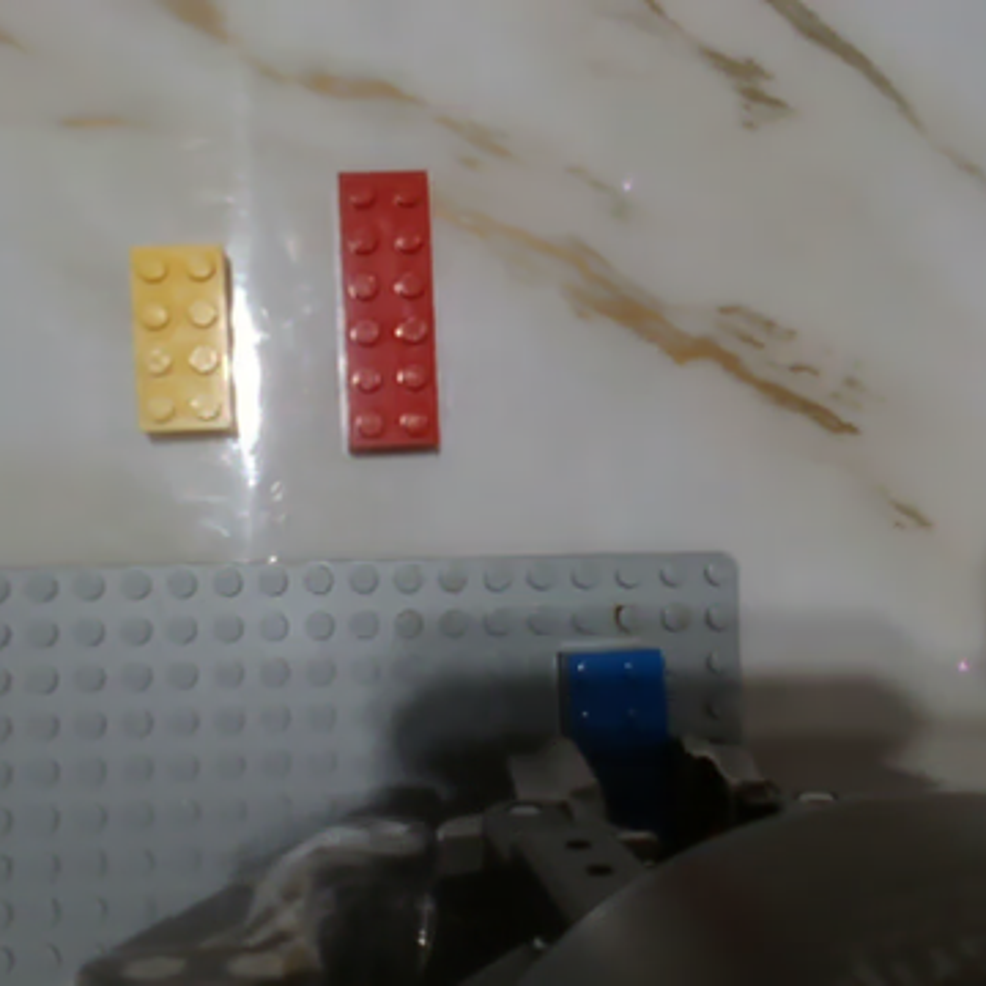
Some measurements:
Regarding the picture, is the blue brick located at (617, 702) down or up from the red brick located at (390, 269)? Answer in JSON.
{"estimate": "down"}
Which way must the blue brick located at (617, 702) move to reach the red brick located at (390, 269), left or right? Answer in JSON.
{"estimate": "left"}
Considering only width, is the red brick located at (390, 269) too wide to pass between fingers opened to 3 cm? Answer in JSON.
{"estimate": false}
